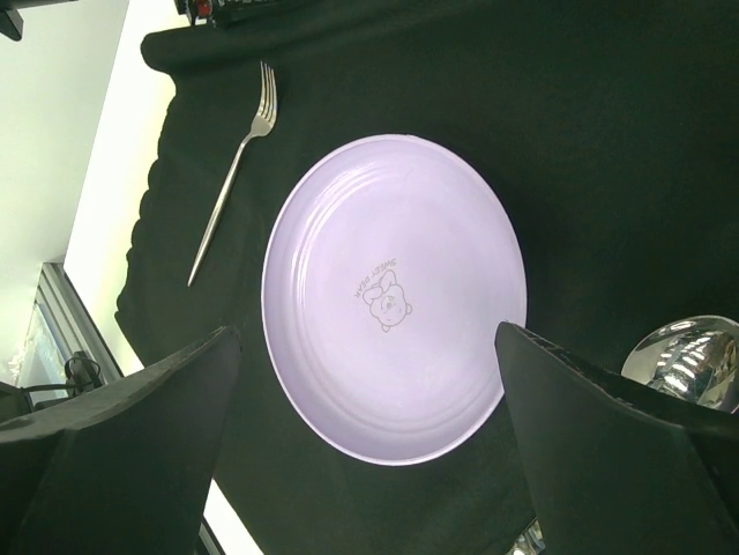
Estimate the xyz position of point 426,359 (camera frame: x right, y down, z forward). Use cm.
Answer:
(3.4, 4.5, 27.2)

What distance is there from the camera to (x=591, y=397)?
8.7 centimetres

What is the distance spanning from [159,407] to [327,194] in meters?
0.235

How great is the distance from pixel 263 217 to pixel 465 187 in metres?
0.194

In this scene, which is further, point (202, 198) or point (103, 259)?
point (103, 259)

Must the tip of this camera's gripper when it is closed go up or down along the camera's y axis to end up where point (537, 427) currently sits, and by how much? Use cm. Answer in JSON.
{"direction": "down", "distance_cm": 1.9}

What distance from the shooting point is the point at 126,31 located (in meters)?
0.564

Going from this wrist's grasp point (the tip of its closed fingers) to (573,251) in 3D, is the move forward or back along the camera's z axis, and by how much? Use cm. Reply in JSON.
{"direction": "forward", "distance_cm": 7.4}

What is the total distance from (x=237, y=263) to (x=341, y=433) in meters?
0.186

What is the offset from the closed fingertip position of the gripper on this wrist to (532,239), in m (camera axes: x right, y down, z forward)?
(0.087, -0.041, 0.087)

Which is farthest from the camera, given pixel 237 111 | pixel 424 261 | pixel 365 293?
pixel 237 111

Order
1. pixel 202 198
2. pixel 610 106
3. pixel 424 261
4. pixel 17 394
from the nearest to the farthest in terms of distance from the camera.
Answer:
pixel 610 106
pixel 424 261
pixel 202 198
pixel 17 394

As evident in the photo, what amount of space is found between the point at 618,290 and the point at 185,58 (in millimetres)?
443

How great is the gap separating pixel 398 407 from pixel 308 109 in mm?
231

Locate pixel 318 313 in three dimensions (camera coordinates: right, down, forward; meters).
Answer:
(-0.039, 0.022, 0.330)

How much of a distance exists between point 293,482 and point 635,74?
1.118ft

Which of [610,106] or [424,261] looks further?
[424,261]

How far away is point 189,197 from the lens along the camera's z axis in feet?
1.489

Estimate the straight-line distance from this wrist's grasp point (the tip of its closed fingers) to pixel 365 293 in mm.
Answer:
155

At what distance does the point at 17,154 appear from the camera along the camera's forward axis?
632 mm

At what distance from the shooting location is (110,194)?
586 mm

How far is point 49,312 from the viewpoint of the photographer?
0.717 metres

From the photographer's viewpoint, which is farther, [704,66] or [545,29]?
[545,29]

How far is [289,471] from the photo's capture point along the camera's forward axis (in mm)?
351

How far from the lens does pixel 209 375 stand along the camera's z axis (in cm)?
12.3

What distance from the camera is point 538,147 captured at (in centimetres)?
23.6

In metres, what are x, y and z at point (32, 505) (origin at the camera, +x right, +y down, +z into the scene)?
(-0.046, 0.030, 0.060)
